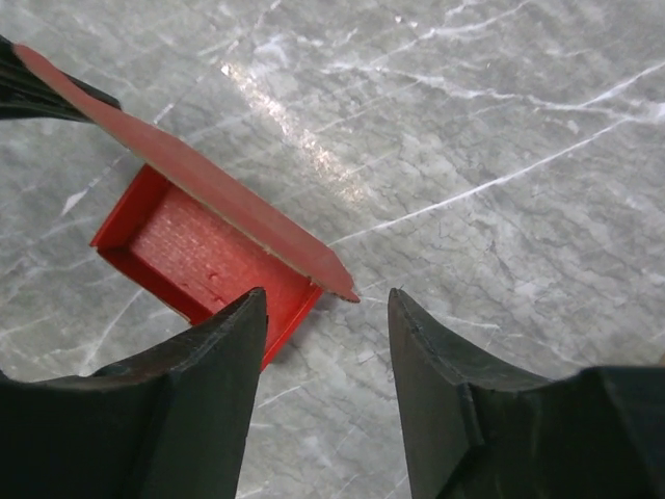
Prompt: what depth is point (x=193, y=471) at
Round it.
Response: 0.08 metres

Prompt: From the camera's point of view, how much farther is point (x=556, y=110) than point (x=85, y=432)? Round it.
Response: 0.21 metres

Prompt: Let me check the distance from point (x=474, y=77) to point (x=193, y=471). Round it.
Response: 0.27 metres

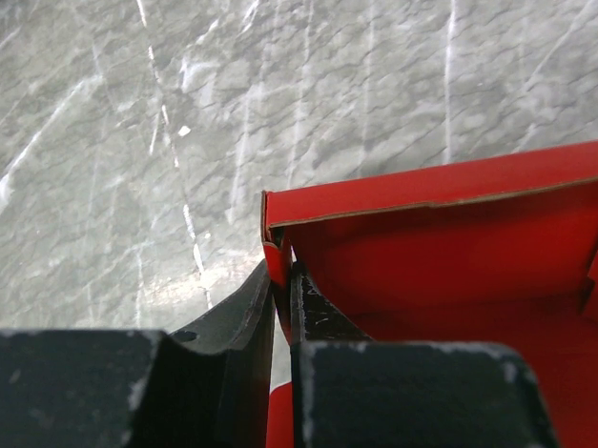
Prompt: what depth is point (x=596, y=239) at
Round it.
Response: 0.14 metres

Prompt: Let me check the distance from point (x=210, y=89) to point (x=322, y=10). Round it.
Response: 0.08 metres

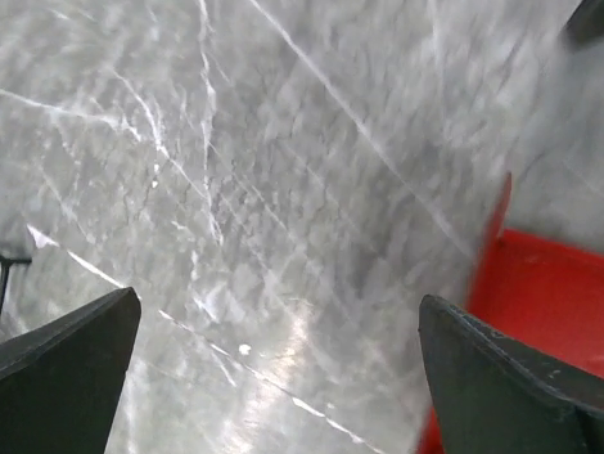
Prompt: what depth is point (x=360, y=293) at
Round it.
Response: 0.30 metres

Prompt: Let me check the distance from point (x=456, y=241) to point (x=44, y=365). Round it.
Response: 0.24 metres

